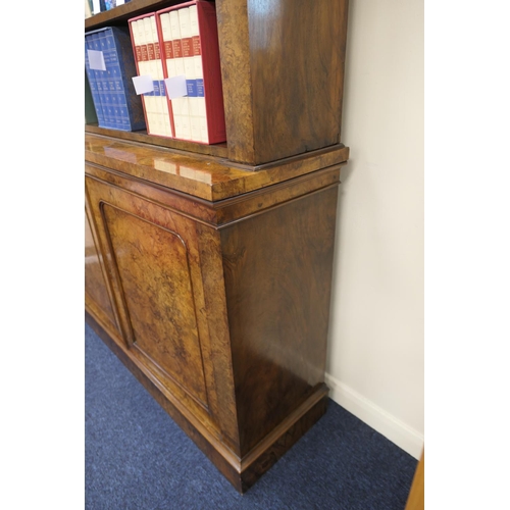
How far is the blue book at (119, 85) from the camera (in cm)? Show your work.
Opposite edges: (103, 27), (122, 130)
Actual size ≈ 35.9 cm
Size in the image = √((122 − 103)² + (130 − 27)²) = 105 px
Focal length ≈ 370 px
Depth = focal length × actual size / size in the image = 370 × 35.9 / 105 = 126.5 cm
